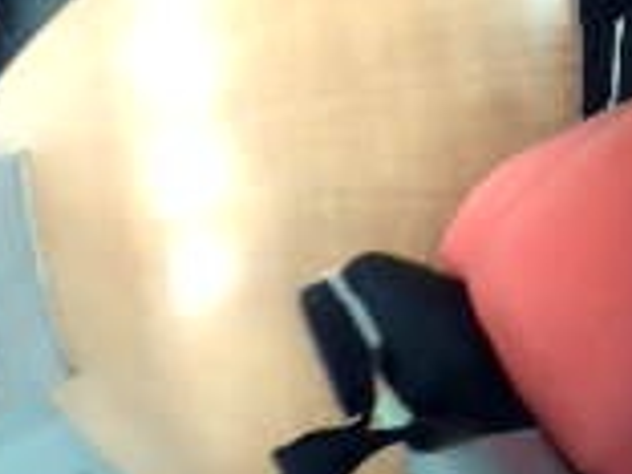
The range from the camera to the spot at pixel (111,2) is 0.10 meters.
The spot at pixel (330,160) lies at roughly 0.10 meters from the camera.
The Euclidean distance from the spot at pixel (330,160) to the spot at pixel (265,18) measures 0.05 meters.
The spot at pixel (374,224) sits 0.10 meters from the camera.
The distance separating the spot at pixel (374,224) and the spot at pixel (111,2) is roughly 0.16 meters.
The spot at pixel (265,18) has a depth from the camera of 0.09 meters.
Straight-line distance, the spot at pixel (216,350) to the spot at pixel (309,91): 0.12 meters.
